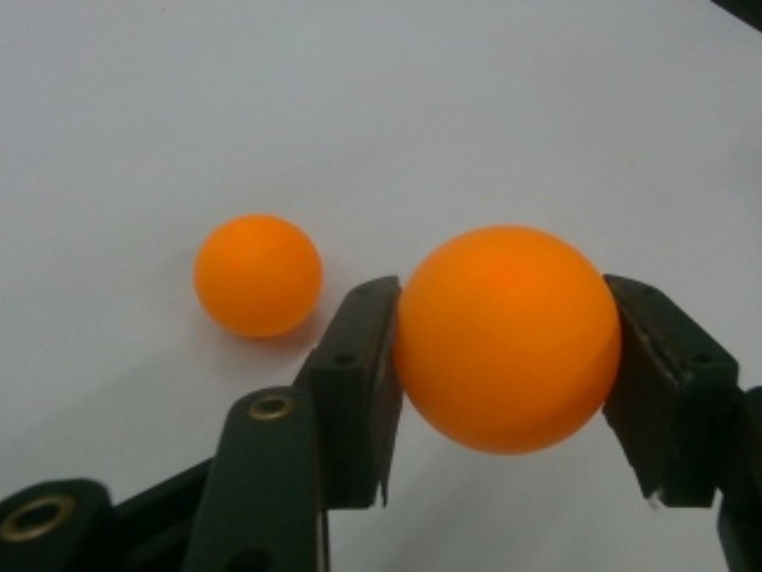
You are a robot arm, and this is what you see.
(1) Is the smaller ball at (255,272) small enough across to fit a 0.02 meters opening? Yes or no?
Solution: No
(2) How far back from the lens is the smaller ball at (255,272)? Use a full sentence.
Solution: Measured from the camera, the smaller ball at (255,272) is 154 millimeters away.
